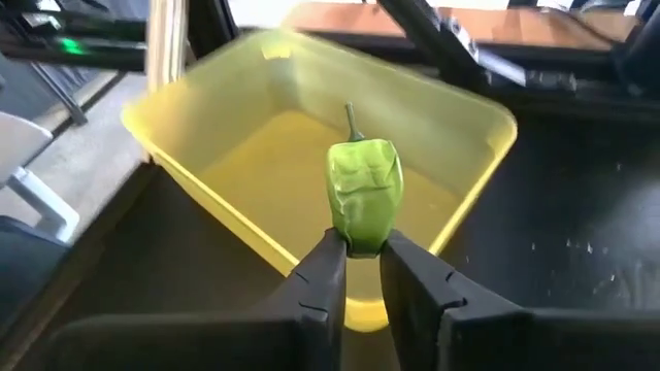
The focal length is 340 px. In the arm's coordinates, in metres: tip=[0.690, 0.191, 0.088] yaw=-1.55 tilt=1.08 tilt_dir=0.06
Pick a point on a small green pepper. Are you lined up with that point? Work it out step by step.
Small green pepper: at (363, 196)
Going straight down, the gripper lands at: (368, 243)
Error right in the picture ≈ -0.001 m
Error up in the picture ≈ -0.003 m
Picture right, in the arm's axes = (cos(yaw), sin(yaw)) = (cos(-1.55), sin(-1.55)) = (0.021, -1.000)
Picture up, in the arm's axes = (-sin(yaw), cos(yaw)) = (1.000, 0.021)
Move = error right × picture right + error up × picture up = -0.001 × (0.021, -1.000) + (-0.003) × (1.000, 0.021) = (-0.003, 0.001) m
Target = tip + move = (0.690, 0.191) + (-0.003, 0.001) = (0.687, 0.192) m
Length of the move = √((-0.003)² + 0.001²) = 0.003 m
Lined up (within 0.02 m)? 0.003 < 0.02, so yes
